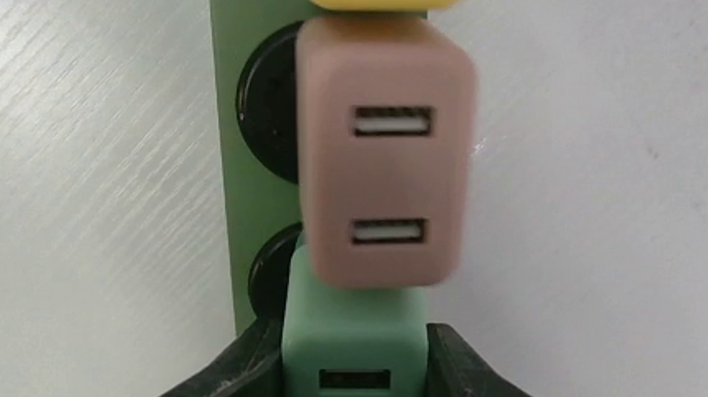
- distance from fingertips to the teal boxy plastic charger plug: 1.5 inches
